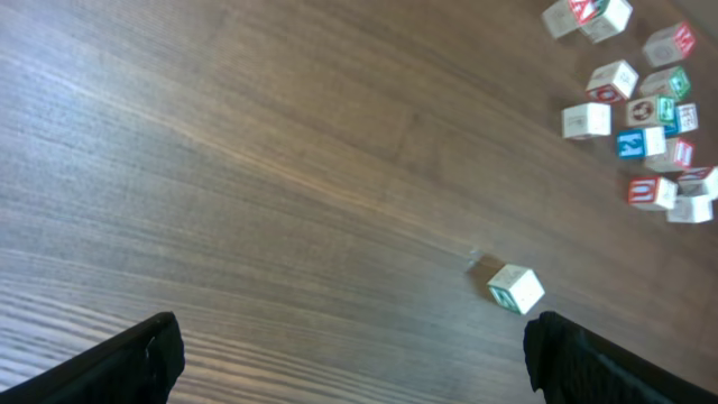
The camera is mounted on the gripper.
Input: Is the gripper going to be short of the pale red-edged cube at (652, 190) even after moving 60 centimetres in the direction it points?
Output: no
Input: How far across, left or right, is the pale red-edged cube at (652, 190) from the jaws?
Output: The TCP must translate sideways to align with the pale red-edged cube at (652, 190), by 31.7 centimetres to the right.
